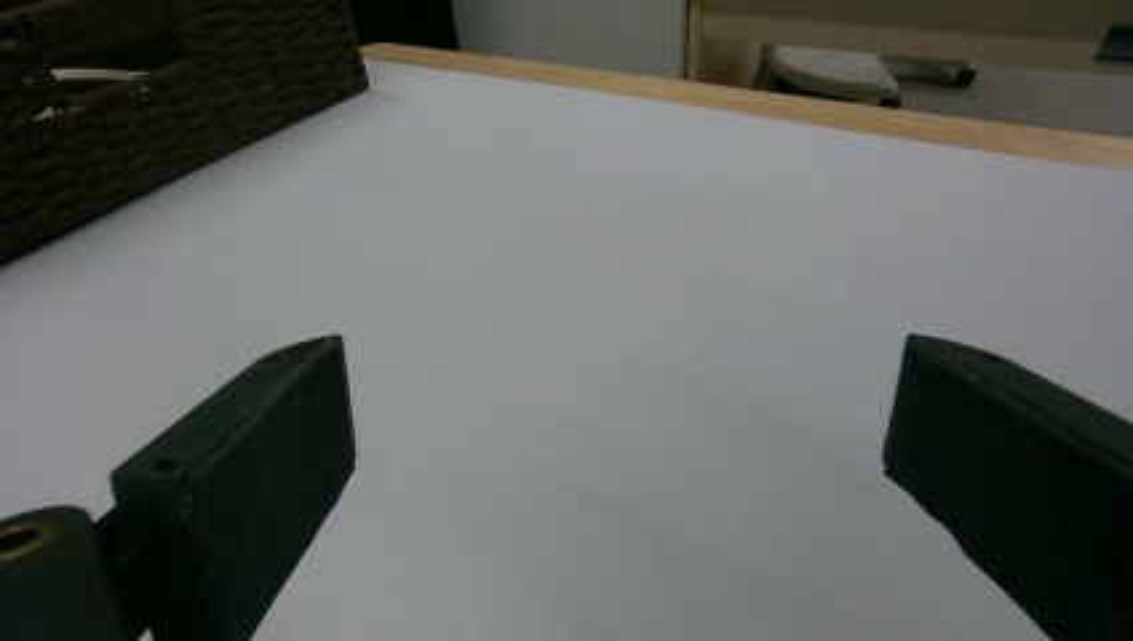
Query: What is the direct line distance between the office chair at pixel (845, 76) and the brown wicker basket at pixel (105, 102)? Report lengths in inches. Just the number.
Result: 70.4
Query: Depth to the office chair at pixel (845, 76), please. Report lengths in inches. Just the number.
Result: 65.4
